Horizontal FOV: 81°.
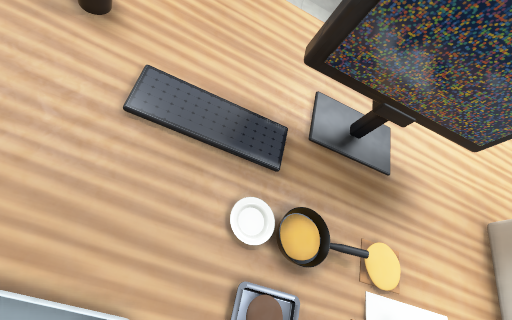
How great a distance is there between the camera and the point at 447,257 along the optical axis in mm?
976

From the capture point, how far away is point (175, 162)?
28.68 inches

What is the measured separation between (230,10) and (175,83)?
0.387 m

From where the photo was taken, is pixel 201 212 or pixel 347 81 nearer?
pixel 201 212

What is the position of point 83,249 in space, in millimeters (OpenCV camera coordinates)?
(-339, 176, 588)

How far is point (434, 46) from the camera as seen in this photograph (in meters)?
0.625

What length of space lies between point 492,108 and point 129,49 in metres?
0.933

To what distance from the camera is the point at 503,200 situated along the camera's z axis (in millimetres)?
1222

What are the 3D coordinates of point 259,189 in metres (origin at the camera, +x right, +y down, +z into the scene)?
(0.009, 0.078, 0.793)

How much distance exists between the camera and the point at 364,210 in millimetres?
910

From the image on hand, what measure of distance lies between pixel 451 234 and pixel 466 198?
19.8cm

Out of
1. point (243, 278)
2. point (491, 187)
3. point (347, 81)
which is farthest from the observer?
point (491, 187)

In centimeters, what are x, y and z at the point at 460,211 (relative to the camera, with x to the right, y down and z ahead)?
(74.5, 18.8, 108.8)

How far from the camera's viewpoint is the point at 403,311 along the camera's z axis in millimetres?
824

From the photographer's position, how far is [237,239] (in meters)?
0.719

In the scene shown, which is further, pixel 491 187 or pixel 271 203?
pixel 491 187

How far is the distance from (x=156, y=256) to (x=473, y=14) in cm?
78.0

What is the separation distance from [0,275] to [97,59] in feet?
1.667

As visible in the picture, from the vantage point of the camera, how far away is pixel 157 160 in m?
0.712

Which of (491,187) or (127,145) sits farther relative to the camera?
(491,187)

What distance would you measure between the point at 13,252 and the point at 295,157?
2.212 ft

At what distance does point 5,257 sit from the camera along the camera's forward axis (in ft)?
1.762

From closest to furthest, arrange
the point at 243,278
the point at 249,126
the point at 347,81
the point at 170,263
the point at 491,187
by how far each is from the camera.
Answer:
the point at 170,263
the point at 243,278
the point at 347,81
the point at 249,126
the point at 491,187
